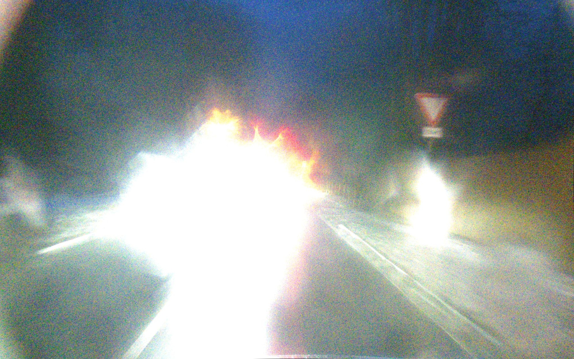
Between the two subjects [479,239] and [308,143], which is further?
[308,143]

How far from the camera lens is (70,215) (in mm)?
14593

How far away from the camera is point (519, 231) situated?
31.1ft

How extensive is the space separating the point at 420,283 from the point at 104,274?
4.69 metres

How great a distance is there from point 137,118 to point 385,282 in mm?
42682

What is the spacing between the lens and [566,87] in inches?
854

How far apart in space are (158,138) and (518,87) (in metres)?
23.1

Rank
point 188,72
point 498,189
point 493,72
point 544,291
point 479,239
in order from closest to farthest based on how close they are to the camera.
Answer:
point 544,291 → point 498,189 → point 479,239 → point 493,72 → point 188,72

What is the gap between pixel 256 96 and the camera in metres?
57.8

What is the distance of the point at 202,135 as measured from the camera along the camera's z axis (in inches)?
1890

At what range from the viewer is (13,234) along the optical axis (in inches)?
405

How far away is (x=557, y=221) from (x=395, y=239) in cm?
366

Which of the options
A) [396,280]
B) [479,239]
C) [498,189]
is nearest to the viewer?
[396,280]

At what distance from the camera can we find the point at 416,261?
8136 mm

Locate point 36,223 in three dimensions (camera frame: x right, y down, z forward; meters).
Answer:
(-6.32, 1.09, 11.93)

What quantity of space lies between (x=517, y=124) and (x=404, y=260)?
74.3 feet

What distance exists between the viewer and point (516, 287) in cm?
643

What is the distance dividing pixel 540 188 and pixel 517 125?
69.0 ft

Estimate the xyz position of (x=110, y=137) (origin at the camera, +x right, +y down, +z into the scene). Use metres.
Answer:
(-17.75, -3.64, 47.20)

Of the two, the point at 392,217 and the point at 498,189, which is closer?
the point at 498,189

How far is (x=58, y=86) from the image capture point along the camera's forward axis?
111 ft

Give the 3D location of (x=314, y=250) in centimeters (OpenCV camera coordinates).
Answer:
(47, 147, 1011)

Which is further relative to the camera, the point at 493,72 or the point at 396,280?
the point at 493,72
